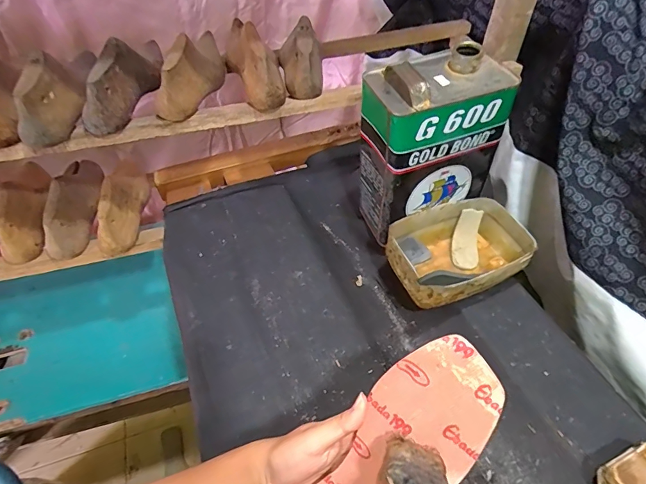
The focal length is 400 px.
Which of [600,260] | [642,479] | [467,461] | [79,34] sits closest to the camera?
[467,461]

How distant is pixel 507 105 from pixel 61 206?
0.664 m

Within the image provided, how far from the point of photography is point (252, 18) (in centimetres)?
90.4

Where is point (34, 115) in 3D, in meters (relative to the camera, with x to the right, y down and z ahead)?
(-0.339, -0.149, 0.473)

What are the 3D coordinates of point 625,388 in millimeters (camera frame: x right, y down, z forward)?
(486, 236, 645)

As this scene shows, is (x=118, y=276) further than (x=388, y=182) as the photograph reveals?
Yes

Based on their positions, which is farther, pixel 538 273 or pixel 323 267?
pixel 538 273

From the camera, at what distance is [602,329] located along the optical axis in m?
0.643

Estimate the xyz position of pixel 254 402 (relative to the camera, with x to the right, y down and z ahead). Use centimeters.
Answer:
(-7.9, 18.7, 46.8)

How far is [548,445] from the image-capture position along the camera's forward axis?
1.447ft

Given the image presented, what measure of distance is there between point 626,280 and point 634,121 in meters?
0.225

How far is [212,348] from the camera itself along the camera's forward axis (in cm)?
51.0

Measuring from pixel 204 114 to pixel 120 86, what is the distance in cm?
11.5

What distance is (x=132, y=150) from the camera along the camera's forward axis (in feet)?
3.032

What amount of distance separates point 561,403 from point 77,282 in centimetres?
93.7

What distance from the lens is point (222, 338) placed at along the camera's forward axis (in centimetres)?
52.0

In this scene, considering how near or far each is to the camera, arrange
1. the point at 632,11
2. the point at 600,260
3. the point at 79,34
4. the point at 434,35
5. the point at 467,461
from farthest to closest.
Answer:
1. the point at 79,34
2. the point at 434,35
3. the point at 600,260
4. the point at 632,11
5. the point at 467,461

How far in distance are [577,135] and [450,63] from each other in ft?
0.835

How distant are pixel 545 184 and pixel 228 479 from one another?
0.715 meters

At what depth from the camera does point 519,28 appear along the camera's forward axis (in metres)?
0.645

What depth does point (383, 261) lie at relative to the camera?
64.6 centimetres

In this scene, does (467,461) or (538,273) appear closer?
(467,461)

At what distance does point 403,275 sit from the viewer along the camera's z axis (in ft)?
1.735
